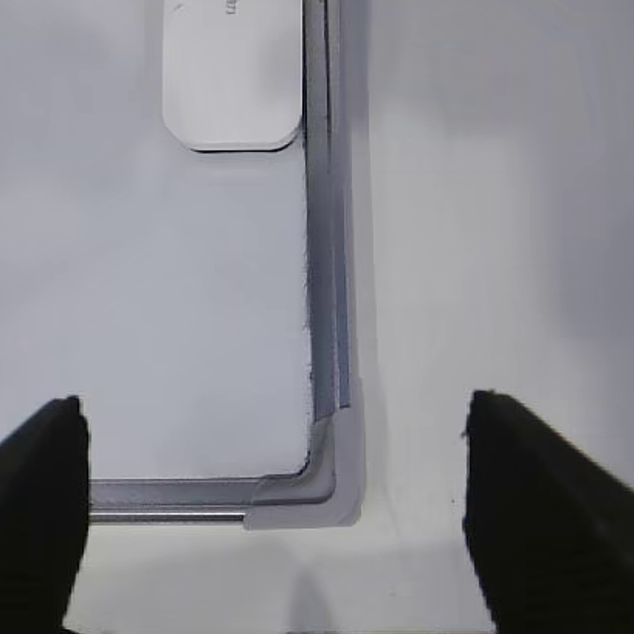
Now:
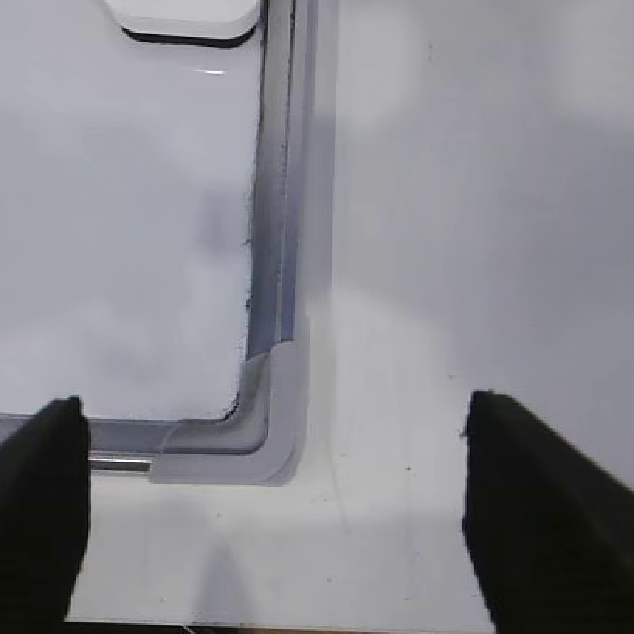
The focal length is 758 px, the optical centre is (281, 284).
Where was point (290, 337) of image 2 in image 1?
[347, 399]
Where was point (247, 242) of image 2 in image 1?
[306, 325]
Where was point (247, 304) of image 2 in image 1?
[310, 376]
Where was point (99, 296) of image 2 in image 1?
[190, 377]
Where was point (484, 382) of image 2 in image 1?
hidden
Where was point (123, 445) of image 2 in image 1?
[221, 500]
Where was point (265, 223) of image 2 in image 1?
[319, 306]
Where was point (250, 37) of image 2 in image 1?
[293, 144]
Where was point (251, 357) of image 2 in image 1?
[318, 420]
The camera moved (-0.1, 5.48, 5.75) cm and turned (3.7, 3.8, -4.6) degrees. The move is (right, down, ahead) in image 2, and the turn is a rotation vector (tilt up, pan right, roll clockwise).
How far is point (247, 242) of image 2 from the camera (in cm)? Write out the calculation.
Match in image 1: (306, 325)
Lens distortion: small
Corrected for the turn = (306, 325) rotated by (-3.7, -3.8, 4.6) degrees = (250, 374)
Parallax in y = 374 - 242 = 132 px
Pixels from centre = 374 - 284 = 90 px
Depth = (focal length * move down - pixels from centre * move ahead) / parallax = (758 * 5.48 - 90 * 5.75) / 132 = (4153.84 - 517.5) / 132 = 3636.34 / 132 = 27.5 cm
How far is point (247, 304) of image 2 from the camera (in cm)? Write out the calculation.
Match in image 1: (310, 376)
Lens distortion: small
Corrected for the turn = (310, 376) rotated by (-3.7, -3.8, 4.6) degrees = (250, 426)
Parallax in y = 426 - 304 = 122 px
Pixels from centre = 426 - 284 = 142 px
Depth = (focal length * move down - pixels from centre * move ahead) / parallax = (758 * 5.48 - 142 * 5.75) / 122 = (4153.84 - 816.5) / 122 = 3337.34 / 122 = 27.4 cm
